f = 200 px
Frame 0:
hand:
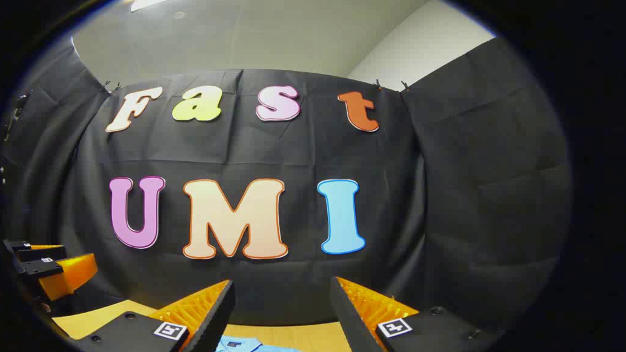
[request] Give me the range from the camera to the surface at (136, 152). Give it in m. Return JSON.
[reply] {"answer_m": 0.522}
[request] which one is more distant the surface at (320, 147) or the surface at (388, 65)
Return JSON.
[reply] {"answer": "surface at (388, 65)"}
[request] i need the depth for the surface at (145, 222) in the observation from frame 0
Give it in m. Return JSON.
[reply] {"answer_m": 0.456}
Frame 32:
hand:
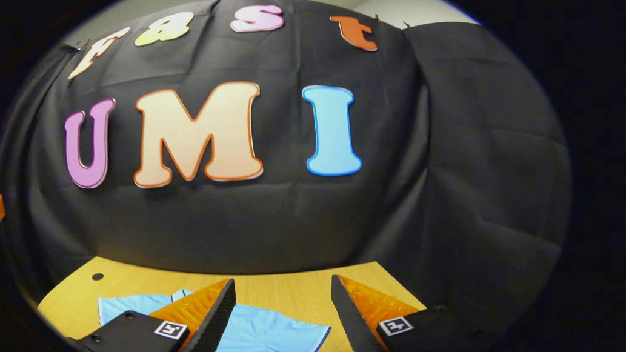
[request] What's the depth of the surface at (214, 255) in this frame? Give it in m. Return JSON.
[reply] {"answer_m": 0.454}
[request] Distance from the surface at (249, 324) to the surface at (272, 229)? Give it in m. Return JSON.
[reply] {"answer_m": 0.294}
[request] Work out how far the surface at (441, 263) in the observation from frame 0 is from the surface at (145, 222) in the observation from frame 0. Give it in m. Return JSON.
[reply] {"answer_m": 1.210}
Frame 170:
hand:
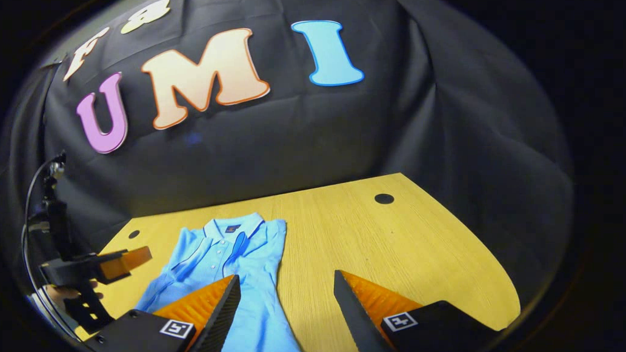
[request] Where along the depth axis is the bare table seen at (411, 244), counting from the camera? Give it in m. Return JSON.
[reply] {"answer_m": 0.338}
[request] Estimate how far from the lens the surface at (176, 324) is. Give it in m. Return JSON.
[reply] {"answer_m": 0.044}
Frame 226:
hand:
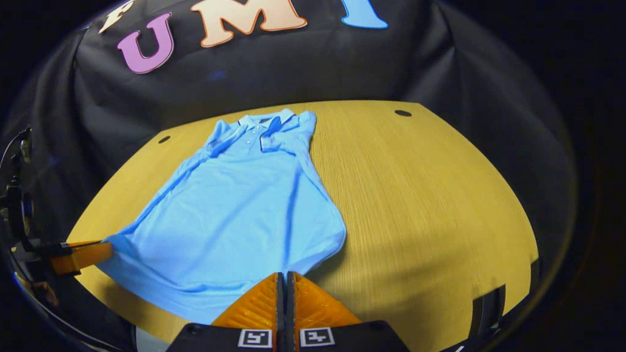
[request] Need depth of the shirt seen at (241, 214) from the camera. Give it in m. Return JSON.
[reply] {"answer_m": 0.263}
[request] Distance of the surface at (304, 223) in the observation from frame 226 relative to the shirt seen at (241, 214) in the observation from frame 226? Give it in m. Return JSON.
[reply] {"answer_m": 0.095}
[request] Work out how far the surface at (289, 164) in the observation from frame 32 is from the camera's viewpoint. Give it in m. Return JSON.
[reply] {"answer_m": 0.503}
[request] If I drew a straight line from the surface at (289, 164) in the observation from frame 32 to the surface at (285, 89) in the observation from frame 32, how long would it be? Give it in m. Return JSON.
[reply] {"answer_m": 0.245}
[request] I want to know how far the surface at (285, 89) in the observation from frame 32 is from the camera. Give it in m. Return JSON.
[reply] {"answer_m": 0.497}
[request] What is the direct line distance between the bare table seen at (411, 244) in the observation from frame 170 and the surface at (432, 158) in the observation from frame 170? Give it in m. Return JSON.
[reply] {"answer_m": 0.523}
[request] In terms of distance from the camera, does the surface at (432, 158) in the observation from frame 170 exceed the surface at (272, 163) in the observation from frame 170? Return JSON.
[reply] {"answer": true}
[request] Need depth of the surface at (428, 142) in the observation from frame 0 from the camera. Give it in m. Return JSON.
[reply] {"answer_m": 0.904}
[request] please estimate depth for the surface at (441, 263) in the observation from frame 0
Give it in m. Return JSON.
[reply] {"answer_m": 0.641}
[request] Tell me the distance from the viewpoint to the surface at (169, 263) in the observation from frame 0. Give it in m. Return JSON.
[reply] {"answer_m": 0.459}
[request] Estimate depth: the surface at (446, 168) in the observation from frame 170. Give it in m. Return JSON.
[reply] {"answer_m": 0.709}
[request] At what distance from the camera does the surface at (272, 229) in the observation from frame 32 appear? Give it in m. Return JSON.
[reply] {"answer_m": 0.501}
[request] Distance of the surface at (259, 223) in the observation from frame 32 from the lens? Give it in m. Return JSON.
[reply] {"answer_m": 0.488}
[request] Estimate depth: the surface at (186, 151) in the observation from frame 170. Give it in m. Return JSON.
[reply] {"answer_m": 0.476}
